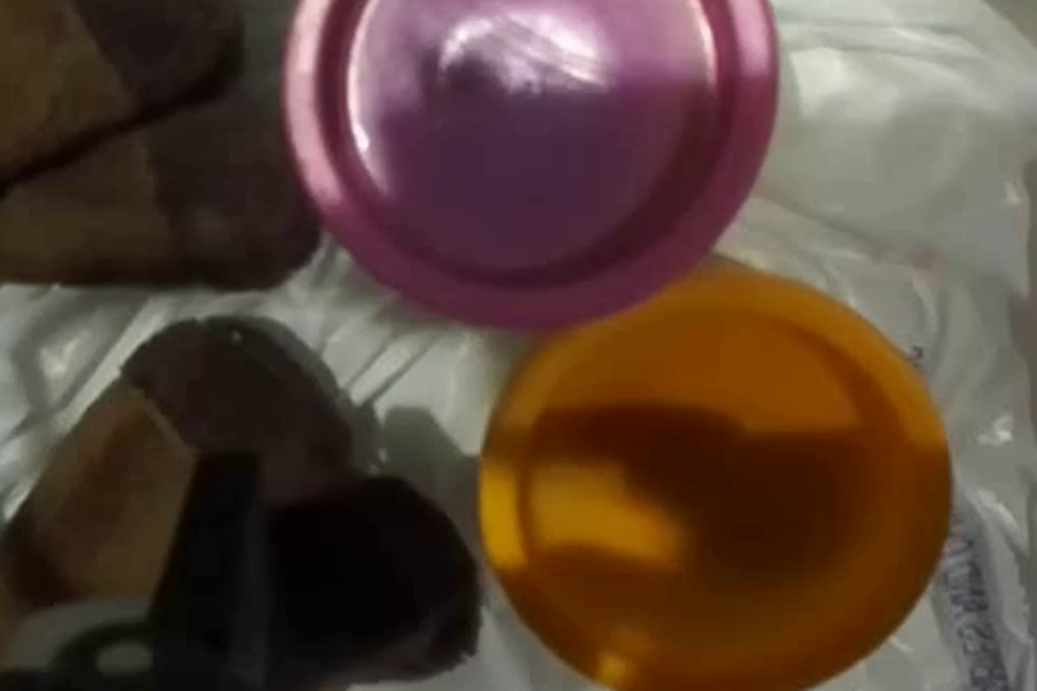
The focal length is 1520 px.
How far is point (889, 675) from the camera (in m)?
0.219
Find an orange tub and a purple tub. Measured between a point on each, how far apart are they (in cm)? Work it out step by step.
Orange tub: at (717, 487), depth ~ 17.5 cm
Purple tub: at (530, 83), depth ~ 16.1 cm
Offset in the image plane ~ 5.0 cm
Depth offset = 17.5 - 16.1 = 1.4 cm
Straight-line distance = sqrt(offset in the image plane**2 + depth offset**2) = sqrt(5.0**2 + 1.4**2) = 5.2 cm
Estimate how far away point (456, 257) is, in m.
0.165
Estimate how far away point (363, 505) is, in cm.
21.2
